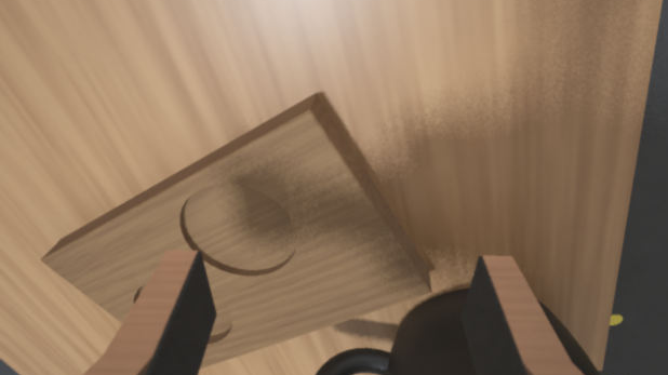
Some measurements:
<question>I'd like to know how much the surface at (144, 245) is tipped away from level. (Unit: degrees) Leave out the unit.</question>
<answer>0</answer>
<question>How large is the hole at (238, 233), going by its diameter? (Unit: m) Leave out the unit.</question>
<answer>0.040</answer>
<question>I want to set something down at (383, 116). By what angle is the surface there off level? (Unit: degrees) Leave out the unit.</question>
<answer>0</answer>
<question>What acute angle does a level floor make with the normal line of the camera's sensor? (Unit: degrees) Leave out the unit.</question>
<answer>56</answer>
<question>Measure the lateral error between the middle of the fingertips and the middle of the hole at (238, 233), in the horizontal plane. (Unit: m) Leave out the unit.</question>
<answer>0.039</answer>
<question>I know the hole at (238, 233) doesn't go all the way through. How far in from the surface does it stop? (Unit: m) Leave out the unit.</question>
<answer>0.003</answer>
